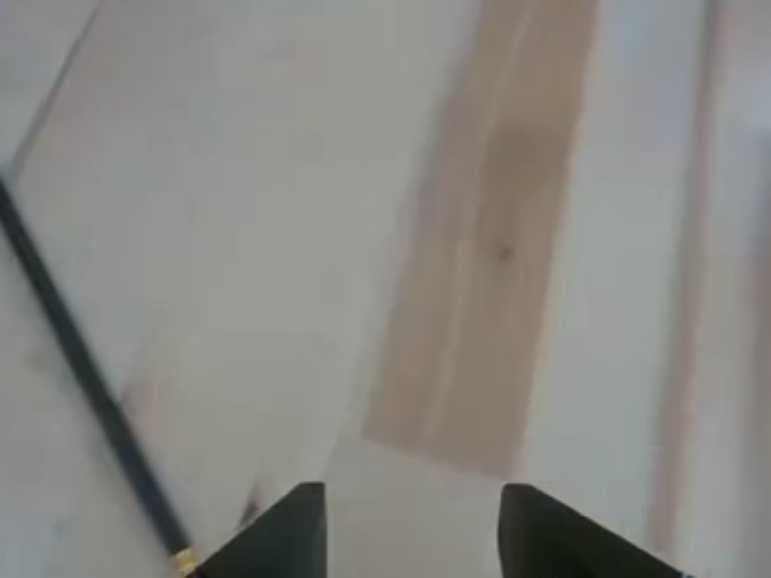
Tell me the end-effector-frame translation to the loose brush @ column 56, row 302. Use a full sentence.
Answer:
For the jaws to reach the loose brush @ column 56, row 302, they need to travel 0.077 m to the left, 0.021 m up and 0.055 m forward.
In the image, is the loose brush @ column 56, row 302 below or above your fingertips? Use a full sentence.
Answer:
In the image, the loose brush @ column 56, row 302 is above the fingertips.
